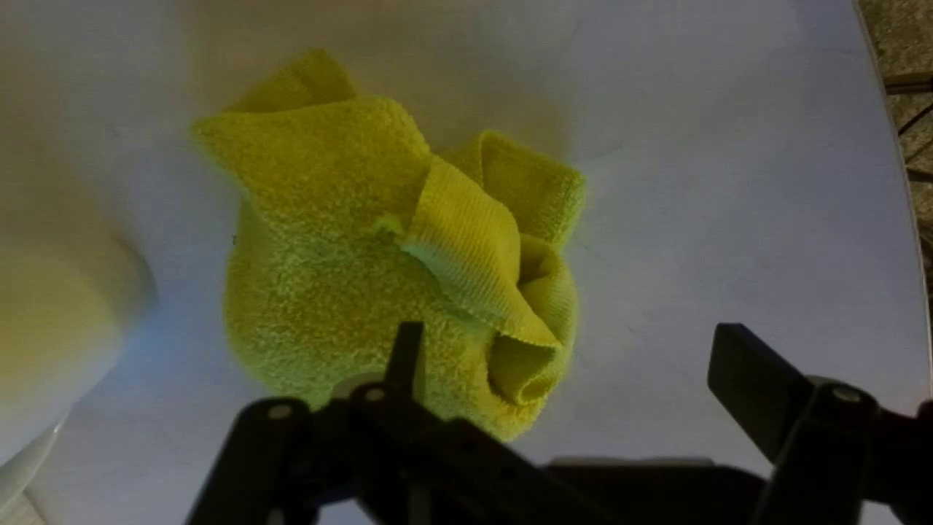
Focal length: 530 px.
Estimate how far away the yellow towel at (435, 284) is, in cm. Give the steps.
Actual span ≈ 13.4 cm
Opposite edges: (243, 195), (571, 348)
Span in pixels = √((571 − 243)² + (348 − 195)²) = 362 px
Depth = focal length × actual span / span in pixels = 530 × 13.4 / 362 = 19.6 cm
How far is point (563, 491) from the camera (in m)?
0.078
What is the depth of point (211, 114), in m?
0.240
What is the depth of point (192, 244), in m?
0.254
